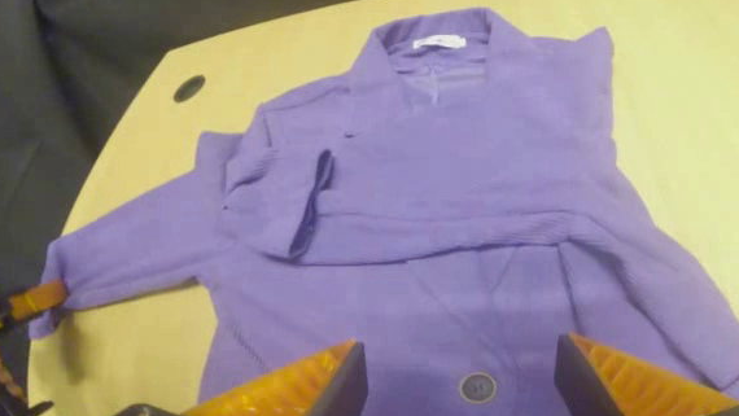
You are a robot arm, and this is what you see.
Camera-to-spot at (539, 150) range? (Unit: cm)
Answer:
approximately 26.2 centimeters
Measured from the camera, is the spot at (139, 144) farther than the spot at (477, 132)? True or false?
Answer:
true
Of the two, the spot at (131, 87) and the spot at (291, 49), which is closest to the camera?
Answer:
the spot at (291, 49)
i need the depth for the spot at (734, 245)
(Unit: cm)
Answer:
approximately 19.2 centimeters
